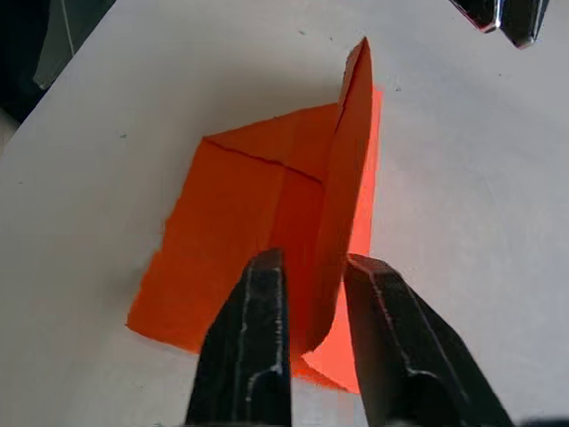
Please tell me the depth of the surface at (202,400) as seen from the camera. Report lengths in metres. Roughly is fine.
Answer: 0.06m
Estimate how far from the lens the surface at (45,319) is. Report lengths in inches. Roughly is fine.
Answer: 4in
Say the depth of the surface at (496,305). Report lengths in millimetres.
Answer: 157mm
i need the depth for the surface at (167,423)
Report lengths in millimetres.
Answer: 104mm
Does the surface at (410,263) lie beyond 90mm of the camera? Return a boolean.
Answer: True
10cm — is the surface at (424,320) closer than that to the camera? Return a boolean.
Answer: True
